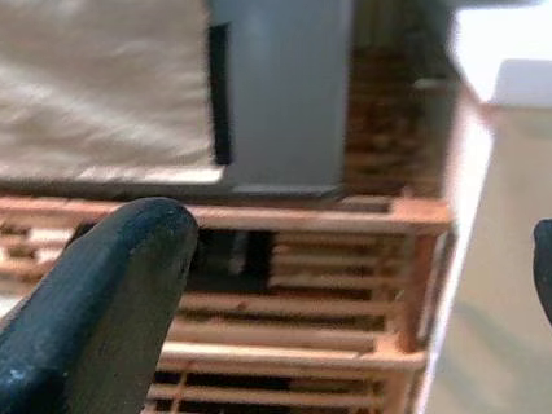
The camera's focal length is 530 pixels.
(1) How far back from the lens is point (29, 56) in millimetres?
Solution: Maybe 397 mm.
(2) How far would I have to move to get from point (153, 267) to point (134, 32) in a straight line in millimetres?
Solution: Somewhere around 333 mm.
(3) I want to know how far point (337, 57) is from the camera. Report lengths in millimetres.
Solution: It's roughly 385 mm from the lens.
